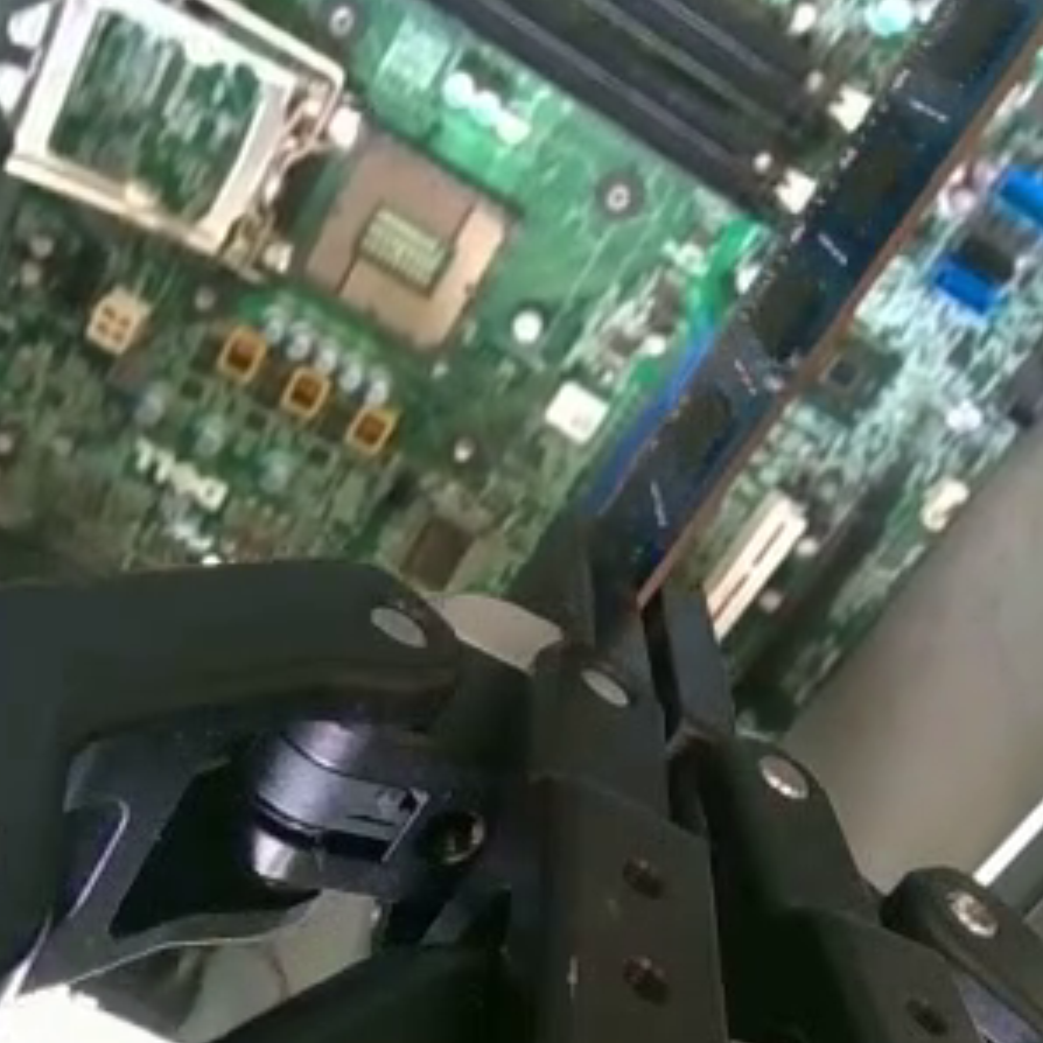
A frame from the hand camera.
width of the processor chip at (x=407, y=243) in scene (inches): 1.6
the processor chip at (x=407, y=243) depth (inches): 13.4
